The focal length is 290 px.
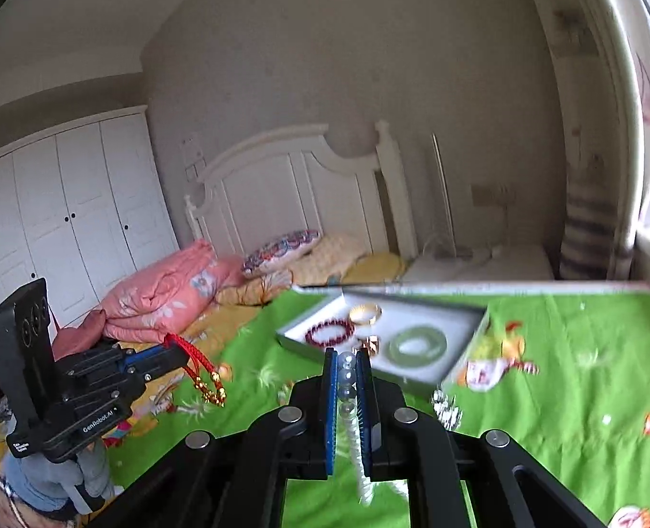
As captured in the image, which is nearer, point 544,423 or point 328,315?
point 544,423

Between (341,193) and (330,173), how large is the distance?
0.103 m

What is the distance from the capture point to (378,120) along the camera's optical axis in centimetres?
110.9

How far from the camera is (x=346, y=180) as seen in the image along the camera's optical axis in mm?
1252

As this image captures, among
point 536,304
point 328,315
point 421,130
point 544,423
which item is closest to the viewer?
point 544,423

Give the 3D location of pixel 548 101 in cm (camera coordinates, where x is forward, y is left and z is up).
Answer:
(70.7, -78.1, 61.2)

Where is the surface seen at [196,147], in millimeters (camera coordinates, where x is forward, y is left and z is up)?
(1776, 891, 811)

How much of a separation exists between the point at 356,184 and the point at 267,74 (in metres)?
0.795

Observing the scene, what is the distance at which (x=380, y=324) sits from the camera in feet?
1.524

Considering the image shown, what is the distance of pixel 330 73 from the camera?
1128 millimetres

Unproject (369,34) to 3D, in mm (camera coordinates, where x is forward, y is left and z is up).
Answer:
(962, -169, 986)

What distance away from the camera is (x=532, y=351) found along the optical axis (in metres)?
0.293

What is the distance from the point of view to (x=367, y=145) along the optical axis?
1.181m

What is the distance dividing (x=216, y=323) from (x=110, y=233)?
1.530 metres

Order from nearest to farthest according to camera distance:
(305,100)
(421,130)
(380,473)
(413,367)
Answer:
(380,473)
(413,367)
(421,130)
(305,100)

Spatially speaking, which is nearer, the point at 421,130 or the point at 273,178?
the point at 421,130

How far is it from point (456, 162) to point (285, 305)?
853mm

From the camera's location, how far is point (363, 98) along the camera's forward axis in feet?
3.615

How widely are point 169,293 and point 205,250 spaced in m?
0.342

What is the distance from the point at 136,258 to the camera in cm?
201.5

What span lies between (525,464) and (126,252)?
2.501 m

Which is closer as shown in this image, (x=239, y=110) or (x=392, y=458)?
(x=392, y=458)

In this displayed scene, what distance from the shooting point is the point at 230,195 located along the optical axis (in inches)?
66.15
